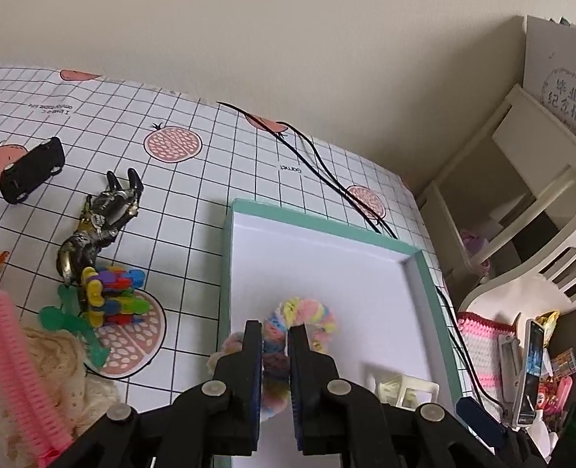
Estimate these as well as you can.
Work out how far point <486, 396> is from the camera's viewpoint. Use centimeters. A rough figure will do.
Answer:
28 cm
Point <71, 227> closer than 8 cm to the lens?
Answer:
no
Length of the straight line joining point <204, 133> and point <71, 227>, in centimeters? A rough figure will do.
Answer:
19 cm
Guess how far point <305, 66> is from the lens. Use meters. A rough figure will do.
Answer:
0.35 m
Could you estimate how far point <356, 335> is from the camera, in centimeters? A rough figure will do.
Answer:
25 cm
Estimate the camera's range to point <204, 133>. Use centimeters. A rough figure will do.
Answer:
32 cm
